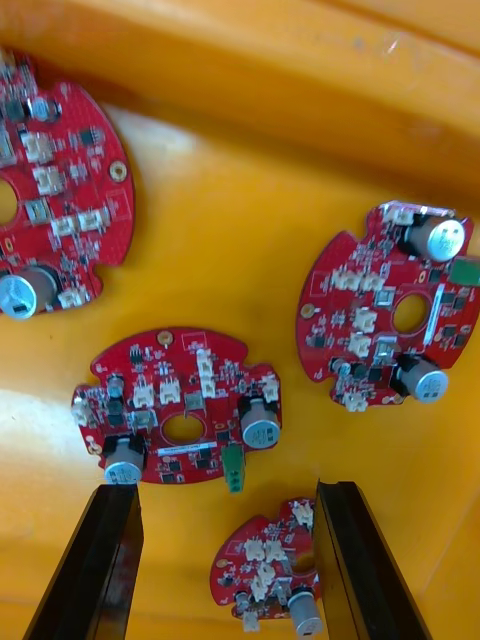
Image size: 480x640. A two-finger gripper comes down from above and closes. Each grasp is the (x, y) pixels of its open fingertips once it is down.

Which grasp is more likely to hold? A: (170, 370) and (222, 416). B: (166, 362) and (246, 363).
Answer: B

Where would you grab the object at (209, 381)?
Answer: [[188, 336], [219, 405]]

